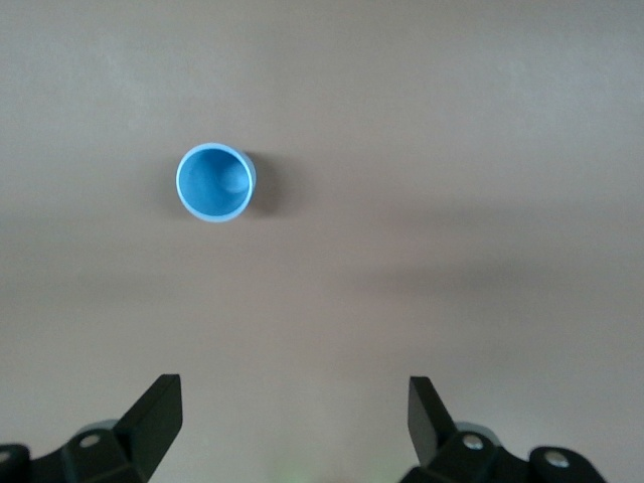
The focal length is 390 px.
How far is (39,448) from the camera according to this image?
60.3 centimetres

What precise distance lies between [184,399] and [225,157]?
1.216 ft

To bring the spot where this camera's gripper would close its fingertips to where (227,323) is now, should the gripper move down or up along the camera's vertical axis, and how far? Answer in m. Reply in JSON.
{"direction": "down", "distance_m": 0.055}

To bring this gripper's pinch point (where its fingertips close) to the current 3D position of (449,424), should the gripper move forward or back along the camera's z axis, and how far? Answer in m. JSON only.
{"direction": "back", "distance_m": 0.049}

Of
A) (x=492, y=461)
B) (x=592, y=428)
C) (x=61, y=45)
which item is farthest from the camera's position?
(x=592, y=428)

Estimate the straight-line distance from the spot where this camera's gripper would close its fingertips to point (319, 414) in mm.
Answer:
482

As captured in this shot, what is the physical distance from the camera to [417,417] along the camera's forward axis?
0.136 m

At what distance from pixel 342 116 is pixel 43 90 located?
36.4 cm

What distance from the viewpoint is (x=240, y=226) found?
51.9 centimetres

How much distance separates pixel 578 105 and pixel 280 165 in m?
0.386

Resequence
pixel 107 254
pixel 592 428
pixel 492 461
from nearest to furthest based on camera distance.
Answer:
pixel 492 461
pixel 107 254
pixel 592 428

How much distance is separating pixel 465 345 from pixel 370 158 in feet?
1.017

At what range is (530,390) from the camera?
599mm

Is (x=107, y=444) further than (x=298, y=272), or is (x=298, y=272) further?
(x=298, y=272)

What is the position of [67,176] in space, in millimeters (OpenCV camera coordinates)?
(-329, -85, 494)

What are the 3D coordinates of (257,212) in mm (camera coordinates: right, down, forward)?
(-89, -40, 515)

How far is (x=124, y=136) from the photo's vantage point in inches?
19.04

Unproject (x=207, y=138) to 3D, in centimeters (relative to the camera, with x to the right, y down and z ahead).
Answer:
(-14.7, -13.2, 48.8)

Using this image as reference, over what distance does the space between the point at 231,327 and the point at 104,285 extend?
0.185 meters

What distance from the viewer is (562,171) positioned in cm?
51.1

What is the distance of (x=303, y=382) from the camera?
23.01 inches

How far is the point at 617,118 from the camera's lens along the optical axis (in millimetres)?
495

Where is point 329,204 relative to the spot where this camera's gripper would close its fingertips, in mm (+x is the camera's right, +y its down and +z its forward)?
(17, -110, 350)

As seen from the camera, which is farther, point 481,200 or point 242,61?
point 481,200

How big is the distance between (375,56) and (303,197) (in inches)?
7.60

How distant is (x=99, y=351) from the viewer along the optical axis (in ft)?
1.842

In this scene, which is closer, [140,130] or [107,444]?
[107,444]
